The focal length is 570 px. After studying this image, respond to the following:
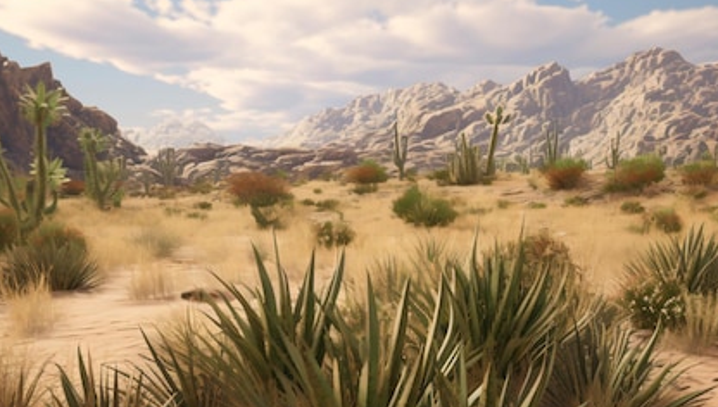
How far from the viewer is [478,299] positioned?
416 cm

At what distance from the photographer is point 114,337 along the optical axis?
6073 mm

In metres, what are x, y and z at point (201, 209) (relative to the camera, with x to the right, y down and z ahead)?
(-7.30, 0.32, 26.40)

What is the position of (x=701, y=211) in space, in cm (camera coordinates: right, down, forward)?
(1039, 26, 1727)

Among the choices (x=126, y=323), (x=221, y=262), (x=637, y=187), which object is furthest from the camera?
(x=637, y=187)

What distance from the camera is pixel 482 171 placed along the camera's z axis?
30522 mm

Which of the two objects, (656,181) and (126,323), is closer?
(126,323)

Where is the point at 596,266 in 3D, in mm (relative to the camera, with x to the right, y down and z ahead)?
(3665, 984, 8741)

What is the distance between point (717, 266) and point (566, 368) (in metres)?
3.80

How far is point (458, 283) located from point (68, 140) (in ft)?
282

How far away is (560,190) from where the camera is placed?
2451 centimetres

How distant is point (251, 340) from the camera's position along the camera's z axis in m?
3.72

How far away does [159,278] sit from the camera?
870 cm

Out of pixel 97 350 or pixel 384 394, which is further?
pixel 97 350

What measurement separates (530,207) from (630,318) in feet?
51.8

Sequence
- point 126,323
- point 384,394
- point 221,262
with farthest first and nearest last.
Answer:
point 221,262 > point 126,323 > point 384,394

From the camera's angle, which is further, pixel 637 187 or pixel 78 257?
pixel 637 187

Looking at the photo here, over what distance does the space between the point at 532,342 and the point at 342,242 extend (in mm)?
9229

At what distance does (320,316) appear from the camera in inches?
146

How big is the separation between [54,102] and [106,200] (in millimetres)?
13757

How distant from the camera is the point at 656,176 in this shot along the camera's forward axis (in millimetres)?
23076

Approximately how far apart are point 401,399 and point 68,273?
8.31 m

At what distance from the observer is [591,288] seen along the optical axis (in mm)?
7403
